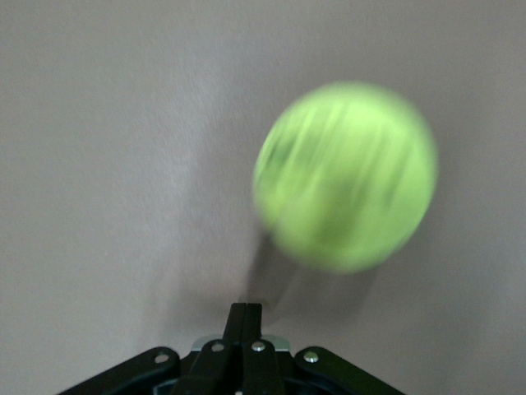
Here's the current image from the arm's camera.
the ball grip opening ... 3 in
